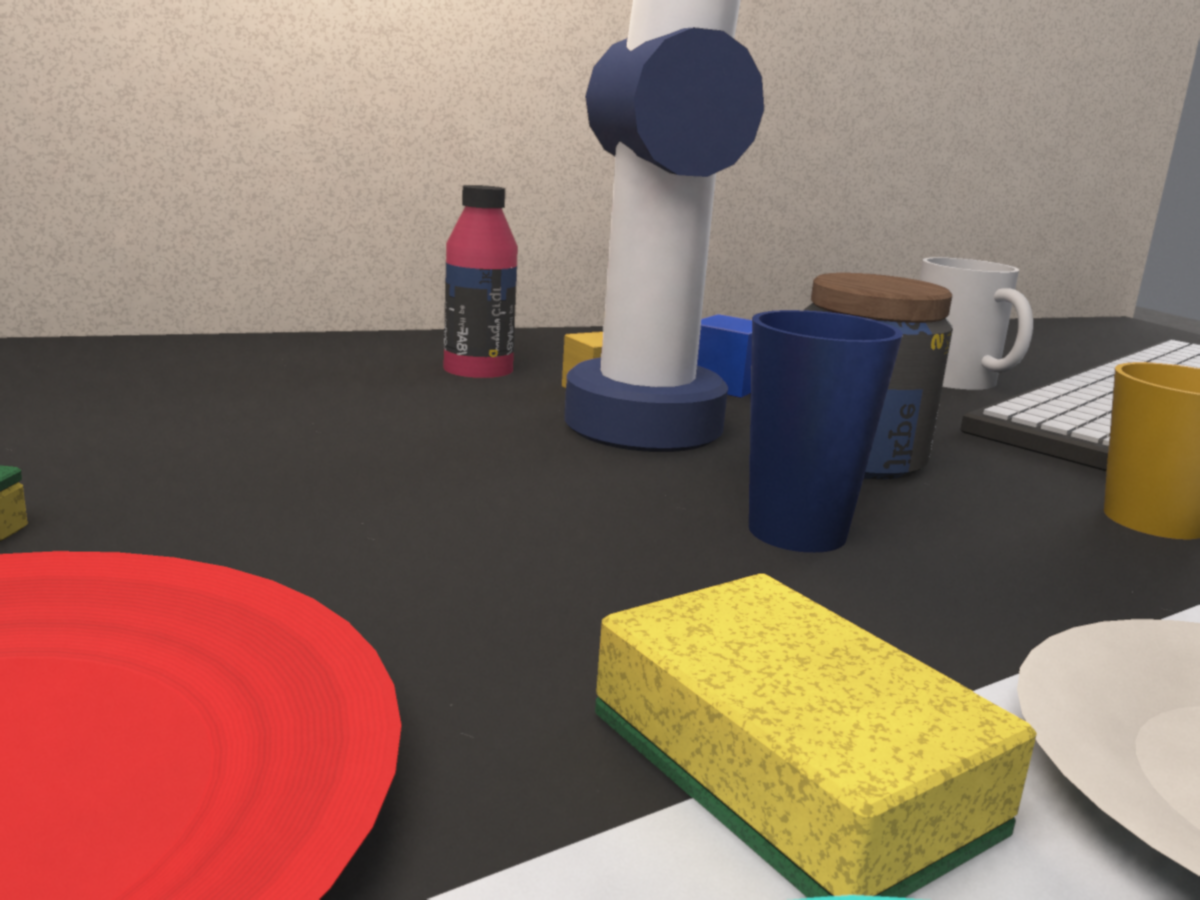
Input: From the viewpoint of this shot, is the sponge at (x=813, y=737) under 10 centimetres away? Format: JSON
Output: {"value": false}
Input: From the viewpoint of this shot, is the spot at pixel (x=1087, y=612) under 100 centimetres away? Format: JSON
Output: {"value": true}
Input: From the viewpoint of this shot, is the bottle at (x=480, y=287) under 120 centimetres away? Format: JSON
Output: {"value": true}
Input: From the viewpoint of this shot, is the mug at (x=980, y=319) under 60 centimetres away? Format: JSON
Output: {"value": false}
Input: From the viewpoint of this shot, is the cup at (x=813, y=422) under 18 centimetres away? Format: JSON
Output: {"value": false}
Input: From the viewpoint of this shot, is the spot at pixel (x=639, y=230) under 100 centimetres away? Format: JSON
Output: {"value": true}
